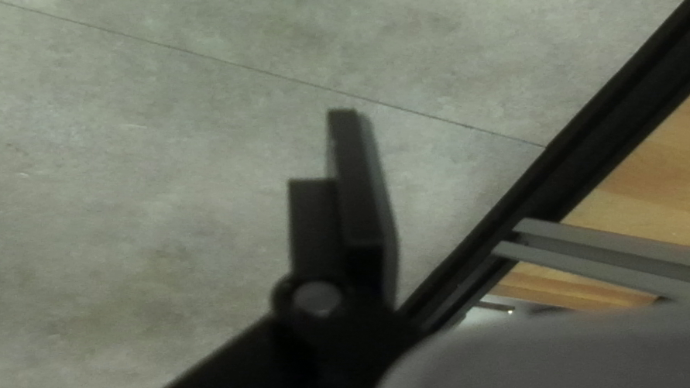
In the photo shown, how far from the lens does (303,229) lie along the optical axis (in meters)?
0.130

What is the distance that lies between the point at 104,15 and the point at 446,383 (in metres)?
0.247

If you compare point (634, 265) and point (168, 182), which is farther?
point (168, 182)

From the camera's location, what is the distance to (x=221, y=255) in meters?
0.410

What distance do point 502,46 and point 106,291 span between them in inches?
9.00

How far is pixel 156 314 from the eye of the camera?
440mm

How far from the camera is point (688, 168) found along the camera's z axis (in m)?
0.421

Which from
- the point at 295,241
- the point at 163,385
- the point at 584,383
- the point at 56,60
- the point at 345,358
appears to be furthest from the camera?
the point at 163,385

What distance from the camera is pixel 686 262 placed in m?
0.315

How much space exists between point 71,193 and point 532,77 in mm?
203

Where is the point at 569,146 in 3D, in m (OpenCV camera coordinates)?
(0.100, -0.022, 0.378)

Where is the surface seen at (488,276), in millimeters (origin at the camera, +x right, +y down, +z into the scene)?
(72, 41, 431)

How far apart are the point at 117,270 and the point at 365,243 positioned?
0.316 m

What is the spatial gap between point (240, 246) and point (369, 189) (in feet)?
0.954

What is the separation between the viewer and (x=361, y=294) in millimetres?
110

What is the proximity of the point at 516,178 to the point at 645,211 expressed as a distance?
87mm

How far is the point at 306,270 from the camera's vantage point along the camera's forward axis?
0.385 feet

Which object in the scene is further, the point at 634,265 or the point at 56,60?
the point at 634,265

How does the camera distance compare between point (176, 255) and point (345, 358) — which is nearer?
point (345, 358)

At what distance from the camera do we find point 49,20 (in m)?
0.290

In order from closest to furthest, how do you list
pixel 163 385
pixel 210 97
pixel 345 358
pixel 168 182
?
pixel 345 358 < pixel 210 97 < pixel 168 182 < pixel 163 385

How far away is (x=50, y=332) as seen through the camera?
438mm

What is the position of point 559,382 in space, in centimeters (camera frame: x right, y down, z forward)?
(1.9, 1.7, 7.9)
